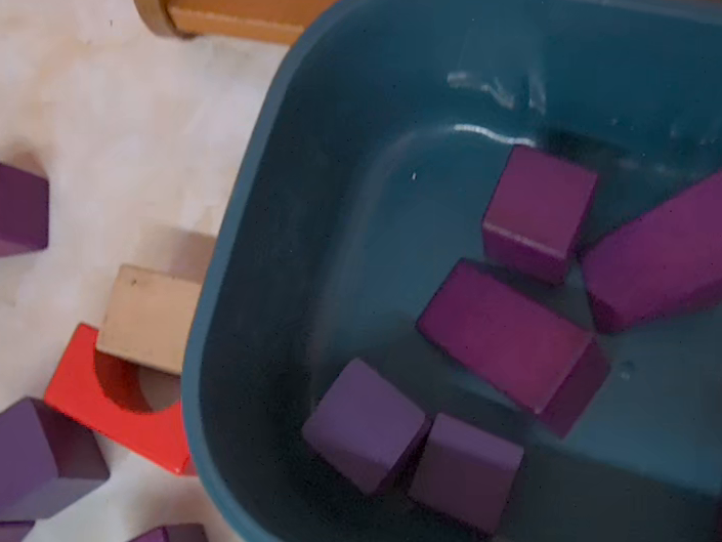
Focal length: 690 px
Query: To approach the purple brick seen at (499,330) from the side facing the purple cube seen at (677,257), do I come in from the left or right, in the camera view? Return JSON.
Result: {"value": "right"}
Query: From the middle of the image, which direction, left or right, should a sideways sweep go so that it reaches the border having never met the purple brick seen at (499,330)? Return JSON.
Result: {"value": "left"}
